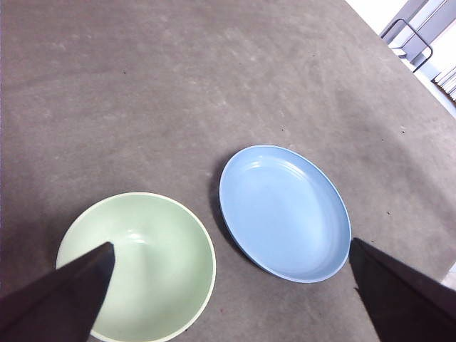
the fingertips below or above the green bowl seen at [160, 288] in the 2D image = above
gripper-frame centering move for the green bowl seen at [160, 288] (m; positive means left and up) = (0.08, -0.16)
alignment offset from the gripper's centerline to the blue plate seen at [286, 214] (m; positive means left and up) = (-0.07, -0.14)
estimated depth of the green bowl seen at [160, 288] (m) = 0.33
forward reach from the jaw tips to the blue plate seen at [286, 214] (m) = 0.29
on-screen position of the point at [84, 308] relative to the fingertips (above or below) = below
